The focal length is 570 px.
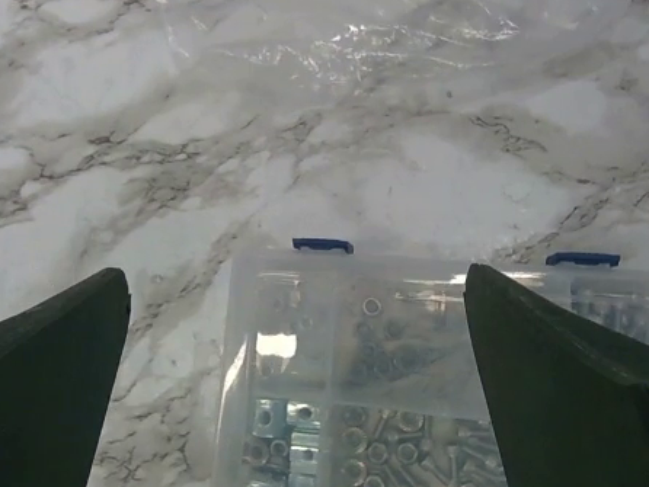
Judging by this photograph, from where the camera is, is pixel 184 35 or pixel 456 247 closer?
pixel 456 247

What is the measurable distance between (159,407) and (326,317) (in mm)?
104

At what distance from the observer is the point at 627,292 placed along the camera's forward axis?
276 mm

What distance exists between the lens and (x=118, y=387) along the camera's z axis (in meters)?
0.318

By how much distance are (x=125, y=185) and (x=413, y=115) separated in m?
0.171

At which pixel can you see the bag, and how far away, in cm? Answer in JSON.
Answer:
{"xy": [344, 0], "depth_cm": 32.7}

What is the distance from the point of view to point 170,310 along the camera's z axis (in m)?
0.319

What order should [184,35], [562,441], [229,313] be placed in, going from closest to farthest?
[562,441] < [229,313] < [184,35]

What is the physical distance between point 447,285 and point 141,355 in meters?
0.170

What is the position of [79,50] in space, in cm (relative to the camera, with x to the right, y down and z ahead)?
(-15.5, -12.2, 35.0)

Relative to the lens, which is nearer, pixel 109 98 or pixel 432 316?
pixel 432 316

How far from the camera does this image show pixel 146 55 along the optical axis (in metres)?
0.342

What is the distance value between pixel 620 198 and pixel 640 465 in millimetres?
252

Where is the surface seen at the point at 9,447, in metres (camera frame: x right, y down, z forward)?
(-0.051, 0.033, 0.093)

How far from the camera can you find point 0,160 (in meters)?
0.348

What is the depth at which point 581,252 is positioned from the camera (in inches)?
11.34

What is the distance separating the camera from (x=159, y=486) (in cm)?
30.8

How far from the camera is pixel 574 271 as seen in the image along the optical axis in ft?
0.934
